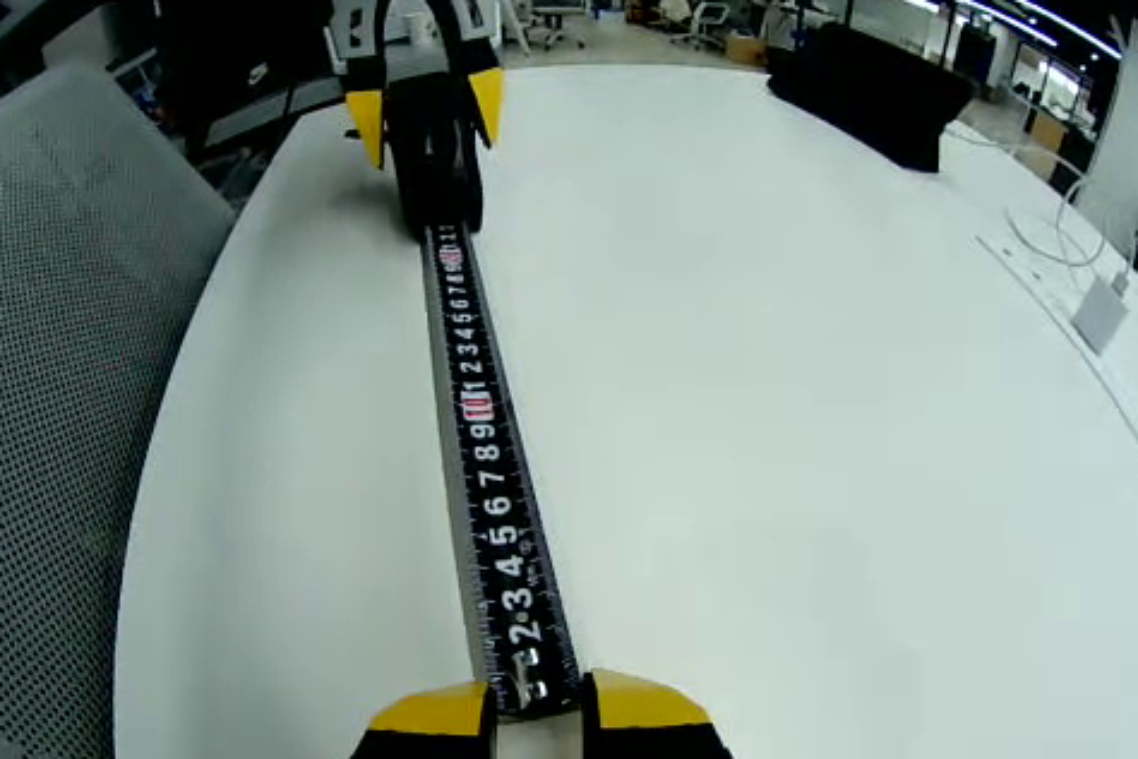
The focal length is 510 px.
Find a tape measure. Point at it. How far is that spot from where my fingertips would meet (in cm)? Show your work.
Where the fingertips would meet: pixel (539, 672), depth: about 12.5 cm
Tape measure: pixel (522, 644), depth: about 12.3 cm
Forward = object depth - fingertip depth = 12.3 - 12.5 = -0.2 cm
Right of the fingertips: about -0.5 cm
Down from the fingertips: about -0.9 cm
Straight-line distance = sqrt(forward^2 + right^2 + down^2) = sqrt((-0.2)^2 + (-0.5)^2 + (-0.9)^2) = 1.0 cm
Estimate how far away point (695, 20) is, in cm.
319.6
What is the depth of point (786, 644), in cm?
13.1
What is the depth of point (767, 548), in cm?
15.0
